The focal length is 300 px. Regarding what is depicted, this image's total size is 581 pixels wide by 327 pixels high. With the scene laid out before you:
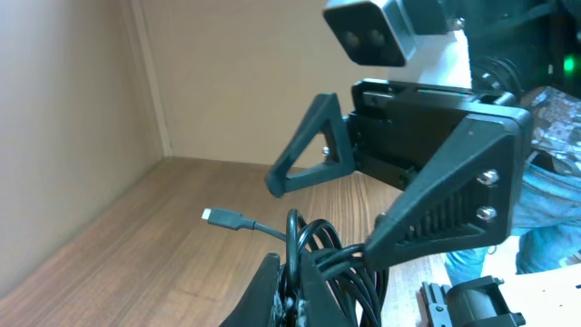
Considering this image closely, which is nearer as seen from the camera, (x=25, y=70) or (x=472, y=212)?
(x=472, y=212)

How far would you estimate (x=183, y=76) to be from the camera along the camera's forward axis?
86.4 cm

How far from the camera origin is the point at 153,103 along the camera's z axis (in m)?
0.91

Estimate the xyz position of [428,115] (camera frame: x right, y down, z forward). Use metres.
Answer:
(0.073, -0.026, 0.155)

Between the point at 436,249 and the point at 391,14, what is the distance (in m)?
0.11

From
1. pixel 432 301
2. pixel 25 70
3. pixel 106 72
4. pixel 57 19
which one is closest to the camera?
pixel 432 301

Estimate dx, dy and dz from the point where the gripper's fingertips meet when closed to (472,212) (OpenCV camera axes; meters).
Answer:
(0.088, -0.011, 0.045)

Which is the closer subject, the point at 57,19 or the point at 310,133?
the point at 310,133

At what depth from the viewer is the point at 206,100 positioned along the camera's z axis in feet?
2.91

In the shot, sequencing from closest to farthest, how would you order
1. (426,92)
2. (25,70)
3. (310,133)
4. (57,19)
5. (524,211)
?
1. (426,92)
2. (310,133)
3. (25,70)
4. (57,19)
5. (524,211)

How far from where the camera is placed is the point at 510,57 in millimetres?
187

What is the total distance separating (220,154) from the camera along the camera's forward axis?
38.15 inches

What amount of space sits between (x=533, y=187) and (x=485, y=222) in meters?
0.90

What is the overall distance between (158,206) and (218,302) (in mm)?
350

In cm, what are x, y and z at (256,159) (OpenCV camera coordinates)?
(-11.1, -1.6, 95.1)

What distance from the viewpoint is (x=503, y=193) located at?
0.433ft

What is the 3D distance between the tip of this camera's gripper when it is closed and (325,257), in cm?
2.8

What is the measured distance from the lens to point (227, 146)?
949 mm

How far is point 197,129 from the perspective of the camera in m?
0.94

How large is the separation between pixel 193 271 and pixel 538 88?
581 millimetres

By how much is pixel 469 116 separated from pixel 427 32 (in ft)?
0.16

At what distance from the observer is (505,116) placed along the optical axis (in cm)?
12.2

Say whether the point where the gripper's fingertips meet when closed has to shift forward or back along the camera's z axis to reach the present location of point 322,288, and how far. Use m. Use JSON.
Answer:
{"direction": "back", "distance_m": 0.026}

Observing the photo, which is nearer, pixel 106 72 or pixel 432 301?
pixel 432 301

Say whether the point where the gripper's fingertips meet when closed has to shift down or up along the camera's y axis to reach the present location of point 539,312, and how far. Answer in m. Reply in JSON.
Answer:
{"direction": "down", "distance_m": 0.116}

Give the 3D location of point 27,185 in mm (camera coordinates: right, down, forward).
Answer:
(-512, 42, 566)

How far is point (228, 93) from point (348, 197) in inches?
17.96
